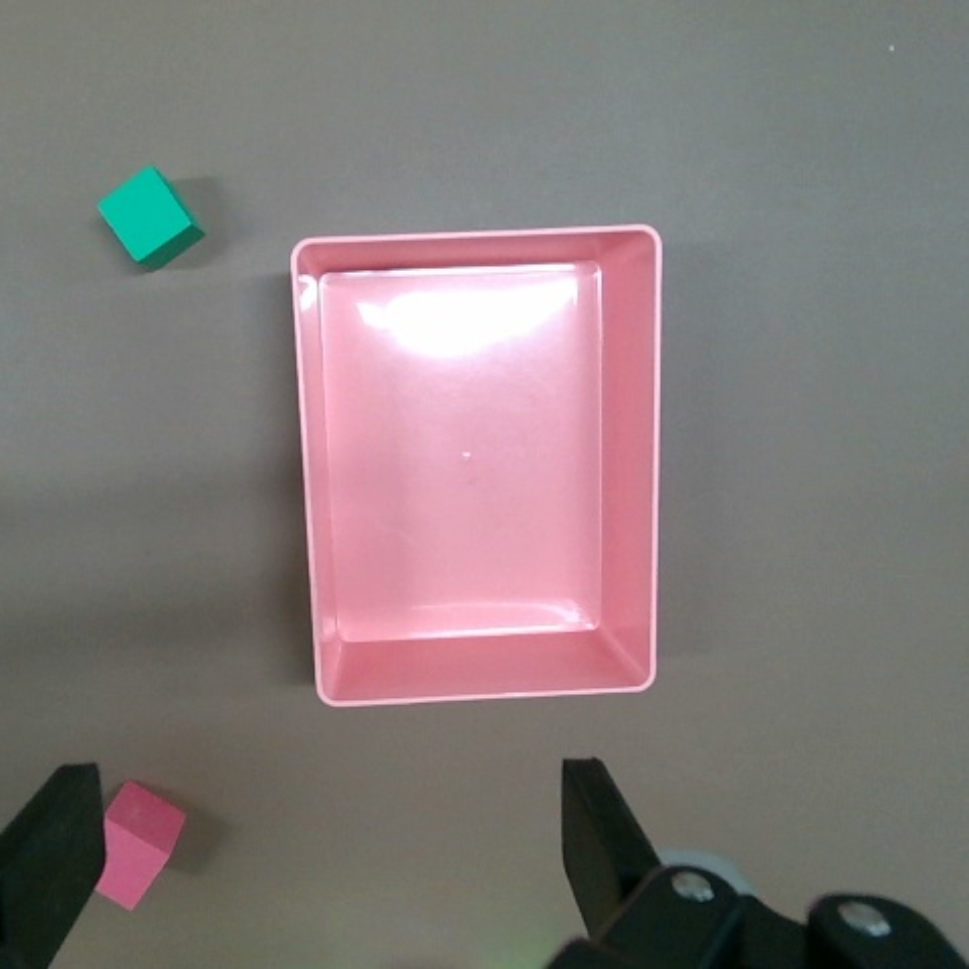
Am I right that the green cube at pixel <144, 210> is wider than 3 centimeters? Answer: Yes.
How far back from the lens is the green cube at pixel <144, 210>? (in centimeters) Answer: The distance between the lens and the green cube at pixel <144, 210> is 54.2 centimeters.
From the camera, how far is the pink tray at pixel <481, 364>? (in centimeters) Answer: The z-distance from the camera to the pink tray at pixel <481, 364> is 61.3 centimeters.
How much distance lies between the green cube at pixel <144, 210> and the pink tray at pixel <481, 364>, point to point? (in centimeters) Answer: The distance from the green cube at pixel <144, 210> to the pink tray at pixel <481, 364> is 27.1 centimeters.
